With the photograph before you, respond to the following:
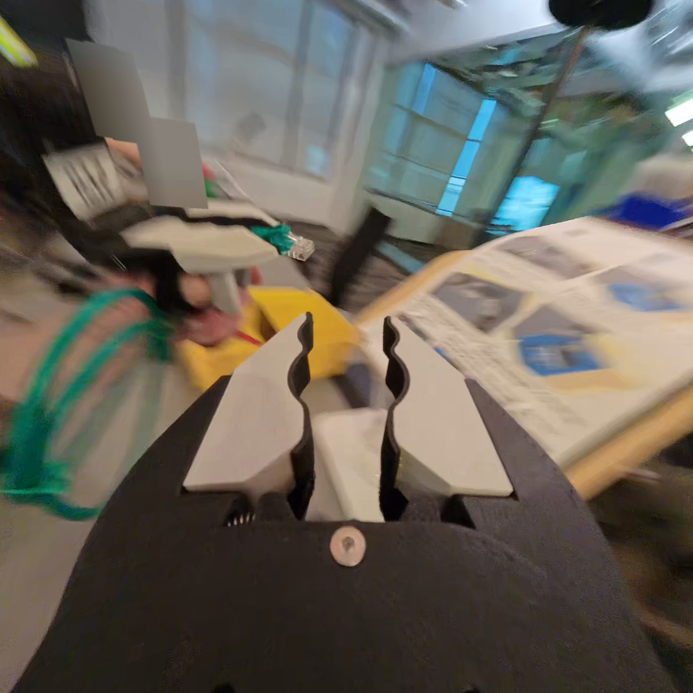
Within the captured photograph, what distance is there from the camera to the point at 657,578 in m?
1.282

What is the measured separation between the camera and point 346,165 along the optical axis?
4837mm

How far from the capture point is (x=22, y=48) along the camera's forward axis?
1.000 meters

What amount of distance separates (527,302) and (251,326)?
52.7cm

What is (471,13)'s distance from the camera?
115.54 inches

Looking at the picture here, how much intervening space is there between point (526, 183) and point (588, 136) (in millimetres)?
870

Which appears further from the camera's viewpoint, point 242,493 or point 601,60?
point 601,60

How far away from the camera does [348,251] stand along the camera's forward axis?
1444 mm

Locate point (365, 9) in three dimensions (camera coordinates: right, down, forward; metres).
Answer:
(0.232, -4.128, 3.562)

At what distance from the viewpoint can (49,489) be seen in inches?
5.59

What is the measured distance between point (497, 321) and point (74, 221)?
15.89 inches

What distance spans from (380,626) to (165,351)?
0.245 m

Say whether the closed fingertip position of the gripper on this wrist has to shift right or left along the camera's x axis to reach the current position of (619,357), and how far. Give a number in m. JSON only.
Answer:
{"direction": "right", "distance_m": 0.262}

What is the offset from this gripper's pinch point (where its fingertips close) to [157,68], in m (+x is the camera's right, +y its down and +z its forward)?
(-2.318, -3.389, 3.406)

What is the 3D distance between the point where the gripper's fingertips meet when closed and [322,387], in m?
0.442

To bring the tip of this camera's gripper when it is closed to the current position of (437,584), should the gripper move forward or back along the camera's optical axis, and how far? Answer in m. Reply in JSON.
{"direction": "back", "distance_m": 0.107}

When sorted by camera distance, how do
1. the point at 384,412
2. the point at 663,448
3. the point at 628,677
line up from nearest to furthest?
the point at 628,677, the point at 384,412, the point at 663,448

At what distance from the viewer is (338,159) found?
16.222ft

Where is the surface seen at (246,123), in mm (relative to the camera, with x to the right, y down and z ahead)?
(-1449, -3224, 4206)

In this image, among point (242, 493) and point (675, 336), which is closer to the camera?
point (242, 493)

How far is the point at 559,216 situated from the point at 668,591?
16.516ft

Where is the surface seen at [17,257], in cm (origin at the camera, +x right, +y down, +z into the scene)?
(-158.6, -42.7, 140.1)

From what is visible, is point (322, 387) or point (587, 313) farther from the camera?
point (322, 387)

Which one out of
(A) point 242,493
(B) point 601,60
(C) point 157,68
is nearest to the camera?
(A) point 242,493

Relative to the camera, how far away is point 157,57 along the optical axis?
350.6cm

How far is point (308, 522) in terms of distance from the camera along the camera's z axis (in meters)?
0.053

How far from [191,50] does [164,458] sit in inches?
213.11
